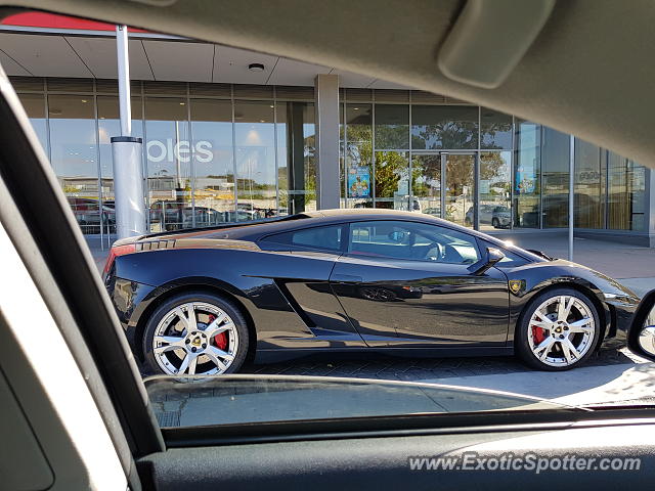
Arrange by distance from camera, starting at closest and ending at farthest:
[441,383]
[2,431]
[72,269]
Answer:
[2,431], [72,269], [441,383]

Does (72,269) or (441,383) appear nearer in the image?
(72,269)

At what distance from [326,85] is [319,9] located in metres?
13.2

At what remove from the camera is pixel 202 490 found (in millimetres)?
1506

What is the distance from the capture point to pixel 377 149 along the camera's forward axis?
16.8m

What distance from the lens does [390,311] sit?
4.27 m

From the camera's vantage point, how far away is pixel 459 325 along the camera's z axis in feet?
14.4

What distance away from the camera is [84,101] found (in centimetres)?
1522

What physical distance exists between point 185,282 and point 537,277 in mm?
3081

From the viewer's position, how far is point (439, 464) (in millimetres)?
1614

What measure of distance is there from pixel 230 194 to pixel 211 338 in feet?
41.0

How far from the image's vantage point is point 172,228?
15.6 meters

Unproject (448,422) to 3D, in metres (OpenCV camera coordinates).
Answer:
(0.45, 0.66, 1.87)

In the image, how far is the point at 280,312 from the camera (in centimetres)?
419

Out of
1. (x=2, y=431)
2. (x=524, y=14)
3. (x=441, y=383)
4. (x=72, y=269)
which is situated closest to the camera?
(x=524, y=14)

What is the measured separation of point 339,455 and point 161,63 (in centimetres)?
1281

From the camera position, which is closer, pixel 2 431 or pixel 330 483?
pixel 2 431

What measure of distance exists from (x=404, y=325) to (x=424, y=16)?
145 inches

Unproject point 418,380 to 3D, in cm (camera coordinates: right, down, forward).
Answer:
(78, 116, 434)

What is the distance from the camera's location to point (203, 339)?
13.9ft

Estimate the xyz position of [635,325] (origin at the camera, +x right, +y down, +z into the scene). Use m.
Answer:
(1.02, 0.27, 1.67)

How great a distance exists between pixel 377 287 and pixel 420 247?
26.8 inches

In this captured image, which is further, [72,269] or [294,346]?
[294,346]
